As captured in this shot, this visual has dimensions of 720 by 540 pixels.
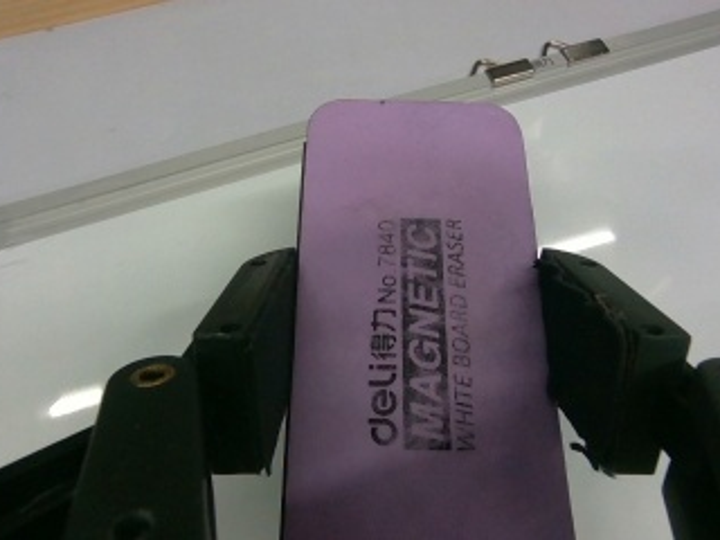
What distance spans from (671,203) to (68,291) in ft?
0.683

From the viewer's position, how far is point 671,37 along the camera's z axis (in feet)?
0.653

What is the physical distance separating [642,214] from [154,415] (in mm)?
166

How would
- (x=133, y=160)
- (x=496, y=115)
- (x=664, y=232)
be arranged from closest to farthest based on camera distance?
1. (x=496, y=115)
2. (x=664, y=232)
3. (x=133, y=160)

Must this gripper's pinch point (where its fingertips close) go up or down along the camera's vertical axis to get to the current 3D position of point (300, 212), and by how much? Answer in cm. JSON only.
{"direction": "up", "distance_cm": 1.9}

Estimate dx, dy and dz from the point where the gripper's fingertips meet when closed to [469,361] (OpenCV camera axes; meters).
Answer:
(0.007, 0.008, -0.029)

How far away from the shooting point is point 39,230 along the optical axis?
17.5cm

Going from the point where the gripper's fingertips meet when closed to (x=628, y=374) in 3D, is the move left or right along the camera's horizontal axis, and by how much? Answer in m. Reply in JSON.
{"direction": "right", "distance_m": 0.025}

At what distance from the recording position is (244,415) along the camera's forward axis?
0.229 ft

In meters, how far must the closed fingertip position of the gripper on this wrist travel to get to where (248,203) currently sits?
0.087

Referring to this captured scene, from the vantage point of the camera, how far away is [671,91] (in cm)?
18.8

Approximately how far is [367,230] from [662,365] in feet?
0.176

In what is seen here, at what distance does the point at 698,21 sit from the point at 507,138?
0.554ft

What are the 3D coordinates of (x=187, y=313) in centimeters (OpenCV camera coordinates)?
(-5.6, 1.4, 15.9)

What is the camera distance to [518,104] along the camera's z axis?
18.9cm

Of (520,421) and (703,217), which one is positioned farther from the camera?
(703,217)

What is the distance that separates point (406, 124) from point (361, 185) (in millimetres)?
18

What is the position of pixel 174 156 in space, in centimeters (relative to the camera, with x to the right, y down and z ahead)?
(-7.0, -4.3, 18.6)

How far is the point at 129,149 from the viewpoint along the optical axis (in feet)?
0.655

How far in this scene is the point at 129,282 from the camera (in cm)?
16.5

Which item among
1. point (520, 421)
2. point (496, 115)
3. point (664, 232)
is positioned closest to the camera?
point (520, 421)

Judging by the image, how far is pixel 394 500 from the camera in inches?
2.95

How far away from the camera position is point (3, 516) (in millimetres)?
58

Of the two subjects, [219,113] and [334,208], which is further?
[219,113]

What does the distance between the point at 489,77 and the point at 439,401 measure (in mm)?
153

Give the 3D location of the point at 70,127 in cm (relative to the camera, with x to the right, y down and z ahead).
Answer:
(-12.2, -6.0, 20.7)
